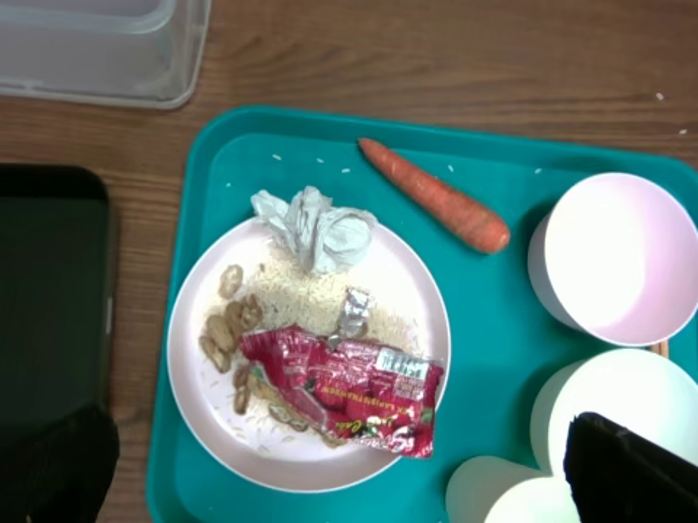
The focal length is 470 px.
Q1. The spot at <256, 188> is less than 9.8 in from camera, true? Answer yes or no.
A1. no

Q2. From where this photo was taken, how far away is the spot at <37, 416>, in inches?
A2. That's 11.7 in.

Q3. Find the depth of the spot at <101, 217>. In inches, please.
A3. It's roughly 12.7 in from the lens.

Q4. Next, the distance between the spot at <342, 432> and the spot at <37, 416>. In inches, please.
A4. I'd say 7.7 in.

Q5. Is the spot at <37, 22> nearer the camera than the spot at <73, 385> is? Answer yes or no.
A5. yes

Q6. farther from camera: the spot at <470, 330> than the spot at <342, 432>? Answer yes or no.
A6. yes

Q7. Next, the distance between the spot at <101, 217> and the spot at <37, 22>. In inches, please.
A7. I get 4.9 in.

